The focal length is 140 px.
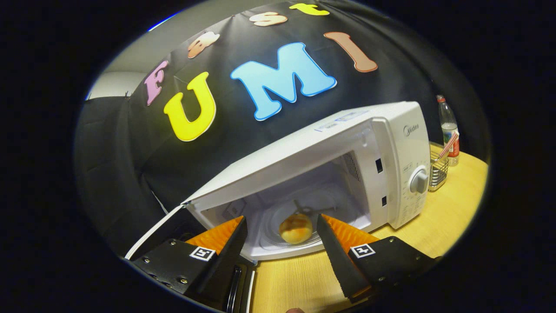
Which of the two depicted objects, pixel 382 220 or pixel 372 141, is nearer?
pixel 372 141

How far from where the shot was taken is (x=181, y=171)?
1.830 feet

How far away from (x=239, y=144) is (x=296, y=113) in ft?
0.825

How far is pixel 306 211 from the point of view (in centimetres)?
33.6

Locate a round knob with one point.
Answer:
(418,181)

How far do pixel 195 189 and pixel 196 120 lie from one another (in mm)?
362

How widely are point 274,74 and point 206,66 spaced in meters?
0.353

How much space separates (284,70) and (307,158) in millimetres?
482

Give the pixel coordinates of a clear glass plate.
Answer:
(271,221)

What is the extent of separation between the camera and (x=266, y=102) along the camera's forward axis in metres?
0.479

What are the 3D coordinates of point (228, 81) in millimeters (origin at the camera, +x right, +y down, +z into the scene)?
(-216, -372, 461)

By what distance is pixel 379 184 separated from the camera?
161 mm

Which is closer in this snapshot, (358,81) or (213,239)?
(213,239)

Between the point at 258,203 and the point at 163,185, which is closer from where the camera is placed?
the point at 258,203

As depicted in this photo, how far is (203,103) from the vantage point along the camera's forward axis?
1.596 ft

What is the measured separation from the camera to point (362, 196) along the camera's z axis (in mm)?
198

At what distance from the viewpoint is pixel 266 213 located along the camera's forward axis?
404 millimetres

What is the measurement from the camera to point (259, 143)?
52.3cm

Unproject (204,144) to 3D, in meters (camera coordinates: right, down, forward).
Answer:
(-0.321, -0.084, 0.530)
